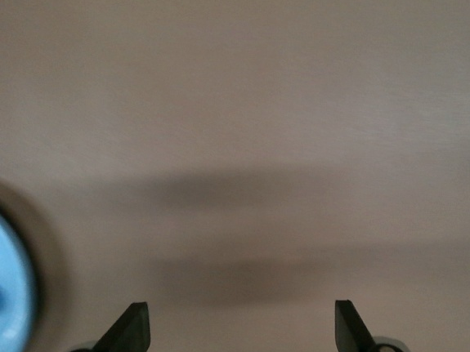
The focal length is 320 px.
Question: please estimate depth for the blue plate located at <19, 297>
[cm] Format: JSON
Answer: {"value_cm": 27.5}

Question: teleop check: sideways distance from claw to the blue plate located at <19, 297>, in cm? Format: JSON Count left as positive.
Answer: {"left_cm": 20.2}

